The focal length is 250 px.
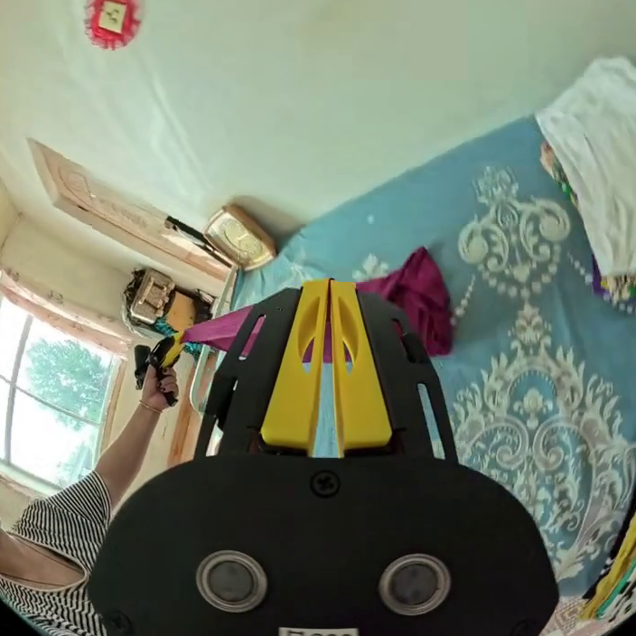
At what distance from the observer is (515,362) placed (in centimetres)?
38.9

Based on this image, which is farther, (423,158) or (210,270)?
(210,270)

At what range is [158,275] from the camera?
103.76 inches

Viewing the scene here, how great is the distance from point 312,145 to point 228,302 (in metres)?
1.159

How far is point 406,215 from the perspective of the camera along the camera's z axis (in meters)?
0.724

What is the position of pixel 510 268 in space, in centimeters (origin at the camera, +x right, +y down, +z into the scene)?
(41.5, -9.5, 44.2)

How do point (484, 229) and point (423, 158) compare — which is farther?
point (423, 158)

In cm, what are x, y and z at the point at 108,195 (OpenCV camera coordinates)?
(-173.0, -93.4, 148.8)

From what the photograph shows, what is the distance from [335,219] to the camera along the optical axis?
1037 mm

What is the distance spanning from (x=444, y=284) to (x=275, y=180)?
84.2cm

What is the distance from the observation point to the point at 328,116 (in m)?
0.653

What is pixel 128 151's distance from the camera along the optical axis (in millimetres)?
903

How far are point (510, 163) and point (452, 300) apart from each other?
0.418 m

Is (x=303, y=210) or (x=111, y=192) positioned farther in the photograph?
(x=111, y=192)

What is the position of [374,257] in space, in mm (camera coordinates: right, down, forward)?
(183, -192, 787)

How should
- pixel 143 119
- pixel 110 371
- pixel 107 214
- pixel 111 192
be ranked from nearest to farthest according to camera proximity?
pixel 143 119, pixel 111 192, pixel 107 214, pixel 110 371

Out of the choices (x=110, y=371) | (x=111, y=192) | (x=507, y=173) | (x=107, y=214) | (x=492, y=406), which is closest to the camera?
(x=492, y=406)

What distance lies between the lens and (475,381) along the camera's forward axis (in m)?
0.444

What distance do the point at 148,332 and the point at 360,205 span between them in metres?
3.059

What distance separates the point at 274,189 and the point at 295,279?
0.435 m

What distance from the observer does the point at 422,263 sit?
24.20 inches

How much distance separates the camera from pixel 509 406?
0.376 m

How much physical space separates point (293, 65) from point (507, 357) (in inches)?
36.31
